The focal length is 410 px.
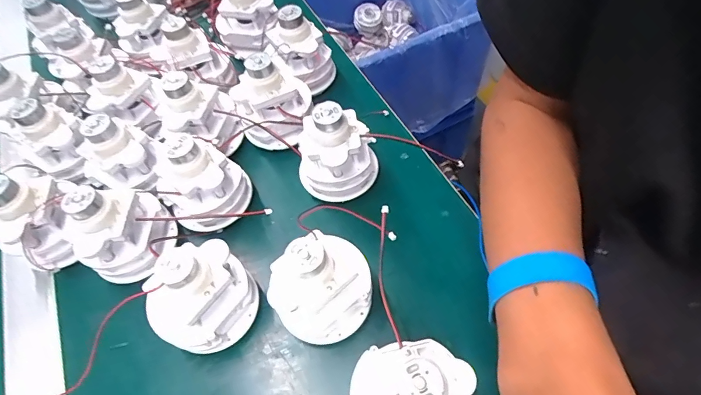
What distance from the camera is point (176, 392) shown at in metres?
0.29

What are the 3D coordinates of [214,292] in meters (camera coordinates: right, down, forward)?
(-0.089, 0.062, 0.271)

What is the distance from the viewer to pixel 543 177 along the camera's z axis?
267 millimetres

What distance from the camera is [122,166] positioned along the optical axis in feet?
1.12

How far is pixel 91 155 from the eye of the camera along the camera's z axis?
1.100ft

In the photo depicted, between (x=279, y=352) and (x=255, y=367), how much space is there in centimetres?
2.0

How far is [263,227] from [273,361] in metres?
0.12

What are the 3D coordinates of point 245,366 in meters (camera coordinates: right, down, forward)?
(-0.076, 0.122, 0.299)

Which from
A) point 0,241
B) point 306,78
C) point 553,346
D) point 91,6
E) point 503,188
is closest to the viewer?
point 553,346

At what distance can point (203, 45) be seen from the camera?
0.41 m

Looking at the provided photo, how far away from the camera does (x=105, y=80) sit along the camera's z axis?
0.37 m

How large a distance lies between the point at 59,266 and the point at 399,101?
0.62 meters

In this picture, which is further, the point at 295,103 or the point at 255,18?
the point at 255,18

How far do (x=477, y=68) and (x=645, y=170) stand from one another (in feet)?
2.27

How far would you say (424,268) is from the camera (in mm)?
331

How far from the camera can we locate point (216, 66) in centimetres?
42.8

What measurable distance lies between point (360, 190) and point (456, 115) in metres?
0.69

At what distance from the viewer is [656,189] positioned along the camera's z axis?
0.784 ft

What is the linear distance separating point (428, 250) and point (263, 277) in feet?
0.45

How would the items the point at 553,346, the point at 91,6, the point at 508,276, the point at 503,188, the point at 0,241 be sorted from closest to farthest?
the point at 553,346 → the point at 508,276 → the point at 503,188 → the point at 0,241 → the point at 91,6

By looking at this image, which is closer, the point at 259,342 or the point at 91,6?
the point at 259,342

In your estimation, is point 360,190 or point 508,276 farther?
point 360,190

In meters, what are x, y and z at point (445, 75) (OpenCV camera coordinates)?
(0.193, -0.247, 0.831)
